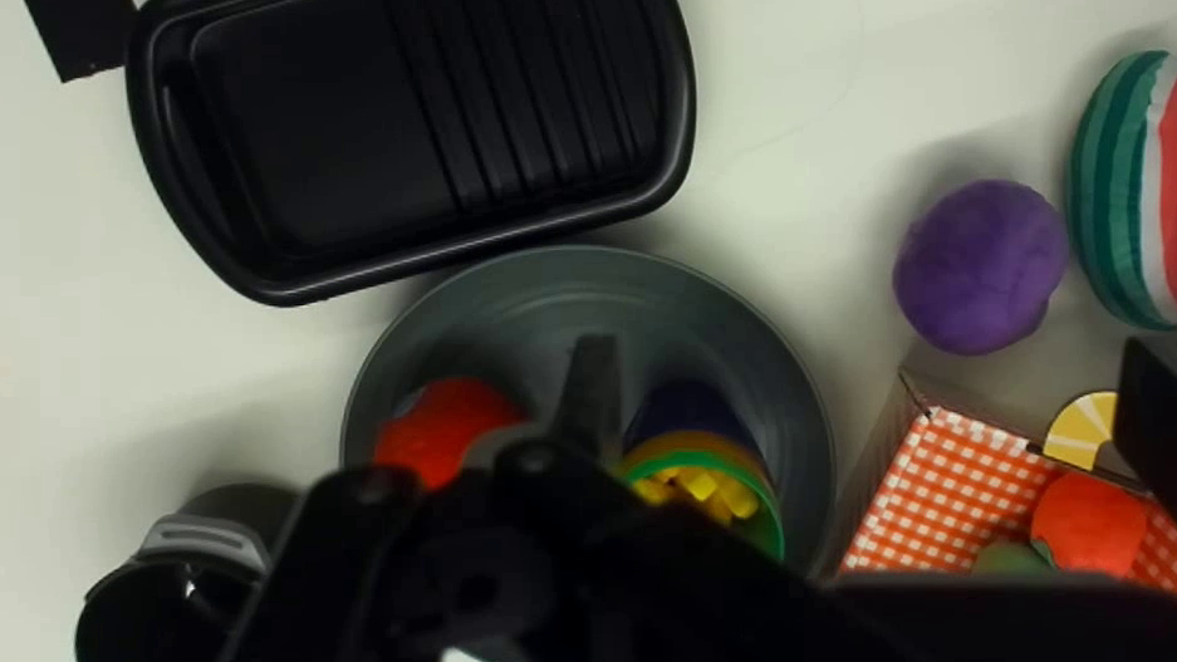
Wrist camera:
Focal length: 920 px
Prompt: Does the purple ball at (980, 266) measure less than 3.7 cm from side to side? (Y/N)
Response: N.

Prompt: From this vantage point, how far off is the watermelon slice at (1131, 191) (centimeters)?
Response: 40.8

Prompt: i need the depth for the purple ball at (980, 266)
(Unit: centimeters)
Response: 40.6

